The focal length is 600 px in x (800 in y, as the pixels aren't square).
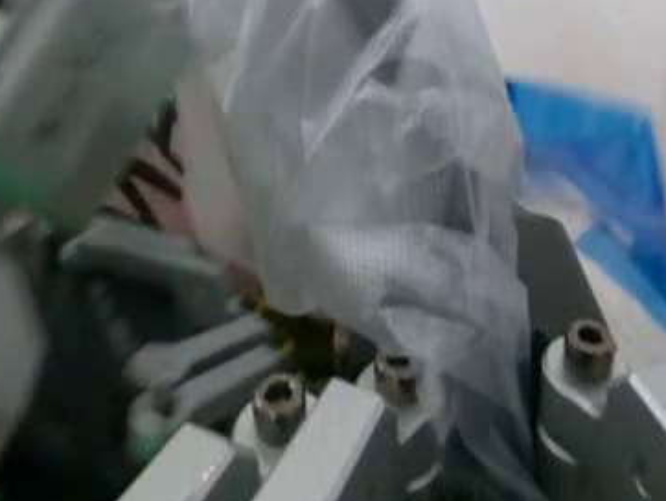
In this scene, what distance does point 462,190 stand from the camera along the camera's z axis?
0.108 m

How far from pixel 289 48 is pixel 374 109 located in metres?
0.020

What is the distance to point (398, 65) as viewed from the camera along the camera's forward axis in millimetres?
110

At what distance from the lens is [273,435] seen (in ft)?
0.289

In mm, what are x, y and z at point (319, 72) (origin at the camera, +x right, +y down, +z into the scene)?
(-3, -26, 116)

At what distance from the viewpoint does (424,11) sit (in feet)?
0.363

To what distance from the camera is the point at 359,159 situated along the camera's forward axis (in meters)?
0.111

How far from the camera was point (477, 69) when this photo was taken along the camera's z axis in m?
0.115

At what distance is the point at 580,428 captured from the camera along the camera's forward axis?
91 millimetres

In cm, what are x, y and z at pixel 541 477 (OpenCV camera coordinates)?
(3.5, 2.8, 9.8)

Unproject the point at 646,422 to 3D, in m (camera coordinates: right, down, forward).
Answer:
(0.042, 0.017, 0.077)

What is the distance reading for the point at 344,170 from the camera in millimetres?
112

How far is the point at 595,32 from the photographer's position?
0.447m
